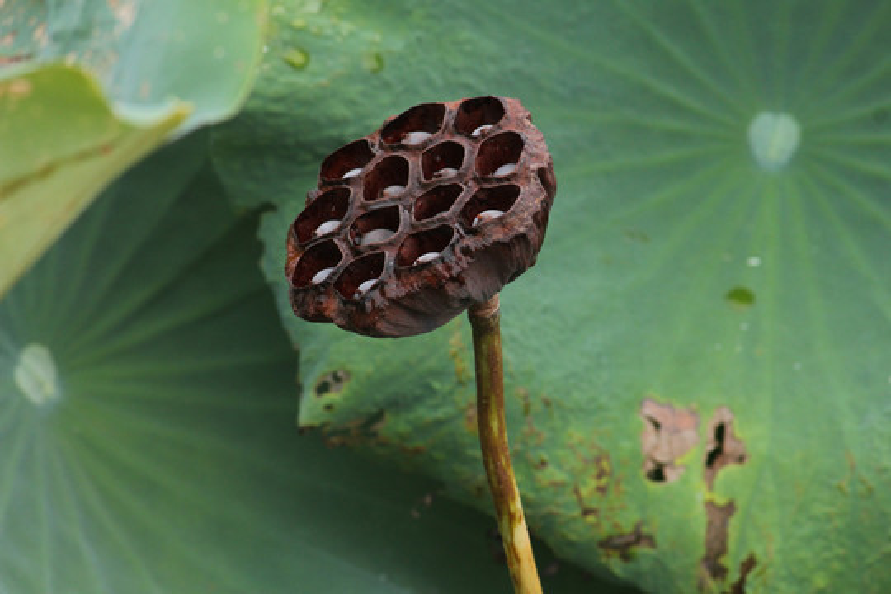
Q: So how long's the lotus seed pod at <421, 218>, in cm? No need to be exact.
A: close to 10 centimetres
Q: How far from the camera would you say the lotus seed pod at <421, 218> is, in cm? No need to be exact.
A: Its depth is about 45 centimetres.
